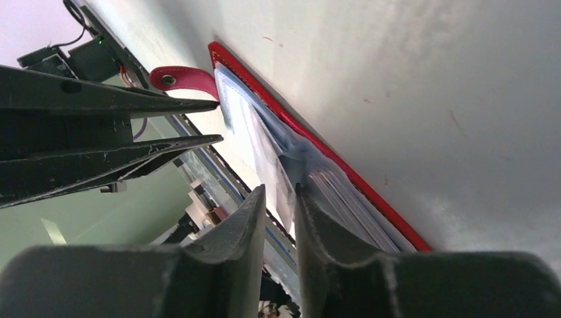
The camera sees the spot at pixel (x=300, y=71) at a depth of 11 cm.
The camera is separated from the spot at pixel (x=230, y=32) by 13 cm.
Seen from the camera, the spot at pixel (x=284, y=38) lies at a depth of 10 cm.
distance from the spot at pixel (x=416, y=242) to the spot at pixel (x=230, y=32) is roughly 12 cm
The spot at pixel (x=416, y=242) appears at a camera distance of 11 cm.
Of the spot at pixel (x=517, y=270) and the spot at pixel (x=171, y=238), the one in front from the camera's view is the spot at pixel (x=517, y=270).
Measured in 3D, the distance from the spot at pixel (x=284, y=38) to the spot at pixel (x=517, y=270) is 9 cm.
